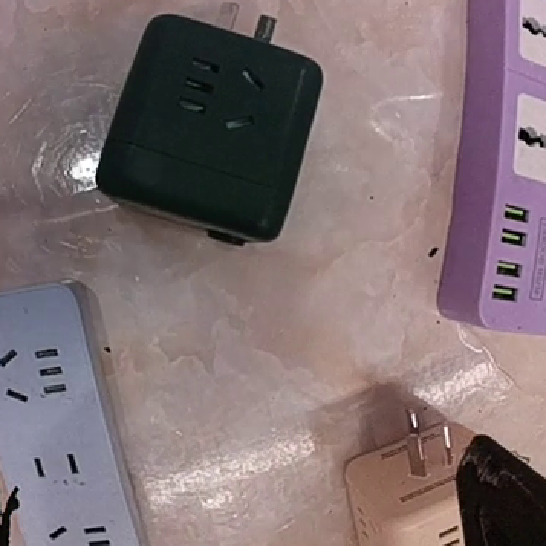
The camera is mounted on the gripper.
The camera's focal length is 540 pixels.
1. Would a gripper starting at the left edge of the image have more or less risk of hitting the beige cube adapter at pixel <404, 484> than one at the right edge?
less
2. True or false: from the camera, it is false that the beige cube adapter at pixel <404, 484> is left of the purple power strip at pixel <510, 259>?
false
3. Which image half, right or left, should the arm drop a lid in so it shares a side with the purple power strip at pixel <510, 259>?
right
